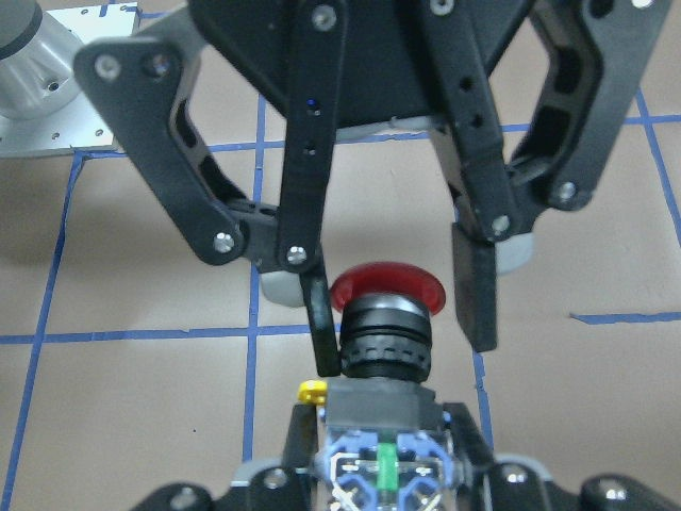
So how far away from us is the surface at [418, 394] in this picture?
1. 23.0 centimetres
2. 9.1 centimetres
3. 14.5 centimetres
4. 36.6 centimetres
3.
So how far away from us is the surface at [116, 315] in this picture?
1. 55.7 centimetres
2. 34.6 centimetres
1.
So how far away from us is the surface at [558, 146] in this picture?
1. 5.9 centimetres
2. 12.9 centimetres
2.
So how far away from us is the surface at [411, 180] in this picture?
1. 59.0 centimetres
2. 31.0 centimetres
1.
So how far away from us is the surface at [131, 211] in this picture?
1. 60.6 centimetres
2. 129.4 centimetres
1.
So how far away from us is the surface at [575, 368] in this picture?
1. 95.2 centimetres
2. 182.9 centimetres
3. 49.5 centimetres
3.
